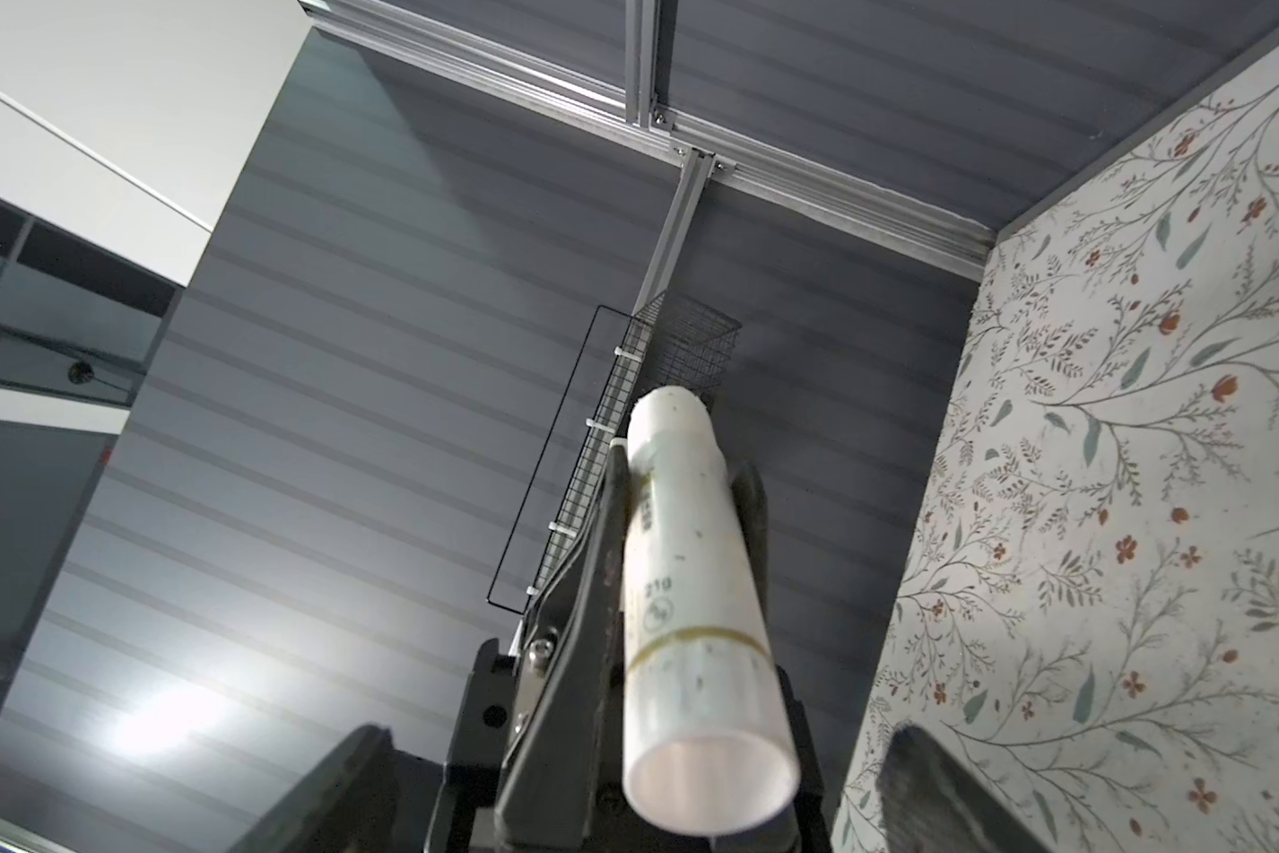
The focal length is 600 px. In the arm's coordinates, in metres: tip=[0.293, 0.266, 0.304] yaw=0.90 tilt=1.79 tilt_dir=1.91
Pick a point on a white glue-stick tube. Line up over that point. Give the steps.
White glue-stick tube: at (709, 749)
Going straight down, the gripper lands at: (707, 793)
Offset right in the image ≈ 0.009 m
Offset up in the image ≈ -0.012 m (as if seen from straight overhead; perspective puts the point's pixel above the landing spot)
Image right, in the arm's axes = (cos(yaw), sin(yaw)) = (cos(0.90), sin(0.90)) = (0.622, 0.783)
Image up, in the arm's axes = (-sin(yaw), cos(yaw)) = (-0.783, 0.622)
Move = offset right × image right + offset up × image up = 0.009 × (0.622, 0.783) + (-0.012) × (-0.783, 0.622) = (0.015, 0.000) m
Goal = tip + move = (0.293, 0.266) + (0.015, 0.000) = (0.308, 0.266) m
Length of the move = √(0.015² + 0.000²) = 0.015 m
Lined up before the move (within 0.02 m)? 0.015 < 0.02, so yes
